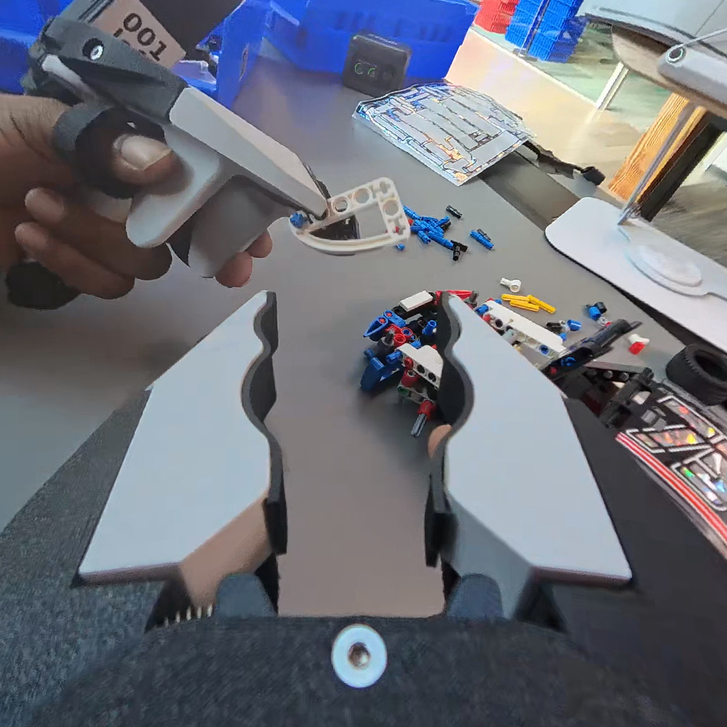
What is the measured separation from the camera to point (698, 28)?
327 millimetres

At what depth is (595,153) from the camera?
110.63 inches

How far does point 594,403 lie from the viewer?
0.265m

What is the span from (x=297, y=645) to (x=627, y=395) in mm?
210

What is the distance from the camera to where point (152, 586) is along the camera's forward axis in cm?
6.1

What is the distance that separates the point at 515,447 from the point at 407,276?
278 mm

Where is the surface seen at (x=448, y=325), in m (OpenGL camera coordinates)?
(0.022, 0.010, -0.118)

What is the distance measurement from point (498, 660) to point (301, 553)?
0.164 metres

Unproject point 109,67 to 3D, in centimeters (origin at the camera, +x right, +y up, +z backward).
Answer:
(-9.0, 10.5, -15.5)

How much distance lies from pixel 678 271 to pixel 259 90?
0.484 metres

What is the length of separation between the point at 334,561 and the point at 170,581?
0.499 feet

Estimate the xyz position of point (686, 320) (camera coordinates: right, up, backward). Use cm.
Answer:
(28.3, 3.9, -39.8)

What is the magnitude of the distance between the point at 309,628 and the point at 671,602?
0.151ft

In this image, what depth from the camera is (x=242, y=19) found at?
38.7 cm

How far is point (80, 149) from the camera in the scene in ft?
0.518

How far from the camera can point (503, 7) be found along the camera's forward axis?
4304 mm

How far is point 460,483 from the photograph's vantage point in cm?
7.5

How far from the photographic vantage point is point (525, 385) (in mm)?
95
